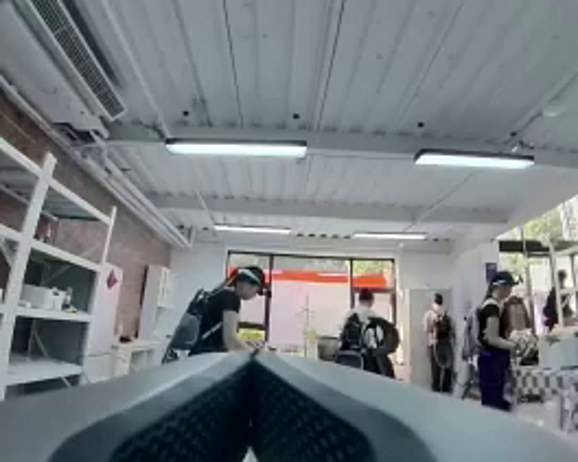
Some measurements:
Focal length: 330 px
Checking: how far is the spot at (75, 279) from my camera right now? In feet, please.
8.4 feet.
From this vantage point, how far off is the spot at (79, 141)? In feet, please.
9.1 feet.
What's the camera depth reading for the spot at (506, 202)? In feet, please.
14.9 feet.
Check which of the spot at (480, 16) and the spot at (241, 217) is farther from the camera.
The spot at (241, 217).
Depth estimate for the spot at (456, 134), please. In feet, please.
9.9 feet.
